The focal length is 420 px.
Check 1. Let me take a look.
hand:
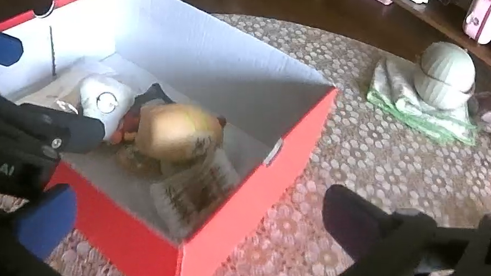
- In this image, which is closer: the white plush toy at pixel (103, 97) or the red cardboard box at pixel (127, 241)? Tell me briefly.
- The red cardboard box is closer.
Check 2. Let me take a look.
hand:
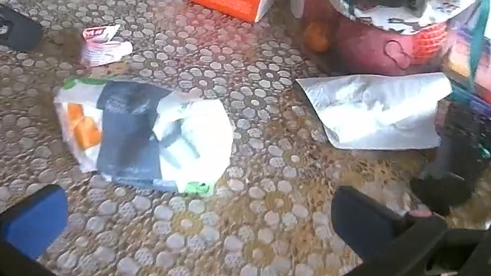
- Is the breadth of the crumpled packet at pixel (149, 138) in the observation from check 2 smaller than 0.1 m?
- yes
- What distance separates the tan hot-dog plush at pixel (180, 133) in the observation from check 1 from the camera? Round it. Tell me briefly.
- 0.33 m, roughly.
